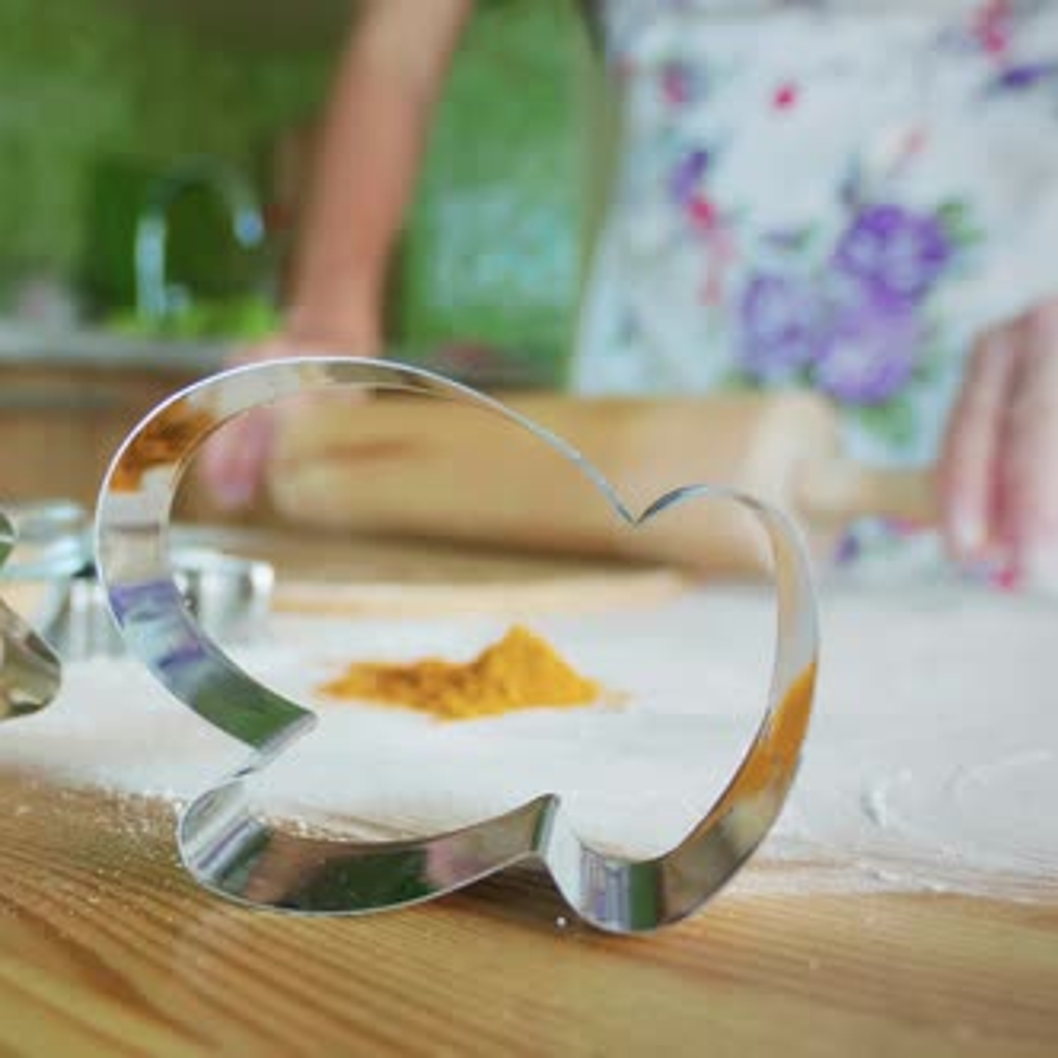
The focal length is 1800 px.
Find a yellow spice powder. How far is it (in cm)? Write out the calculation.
Location: (473, 680)
Opposite edges: (323, 689), (594, 680)
Size in the image = sqrt((594 - 323)^2 + (689 - 680)^2) = 271 px
True size ≈ 5.4 cm
Distance = focal length * true size / size in the image = 1800 * 5.4 / 271 = 35.9 cm
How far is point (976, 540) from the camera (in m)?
0.45
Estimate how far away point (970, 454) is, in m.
0.45
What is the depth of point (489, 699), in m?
0.35
